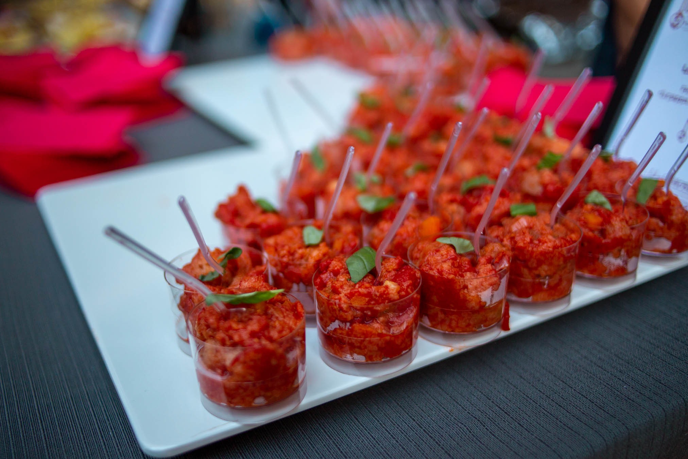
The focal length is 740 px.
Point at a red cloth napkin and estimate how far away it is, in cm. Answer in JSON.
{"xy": [107, 78], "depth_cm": 86.0}
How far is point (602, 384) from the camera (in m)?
0.423
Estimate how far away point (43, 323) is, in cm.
48.4
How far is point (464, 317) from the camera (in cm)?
42.0
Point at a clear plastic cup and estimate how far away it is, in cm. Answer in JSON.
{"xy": [249, 374], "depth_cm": 37.6}
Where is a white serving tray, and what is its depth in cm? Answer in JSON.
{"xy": [249, 102], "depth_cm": 89.9}
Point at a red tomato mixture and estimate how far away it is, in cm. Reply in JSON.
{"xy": [249, 351], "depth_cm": 37.0}
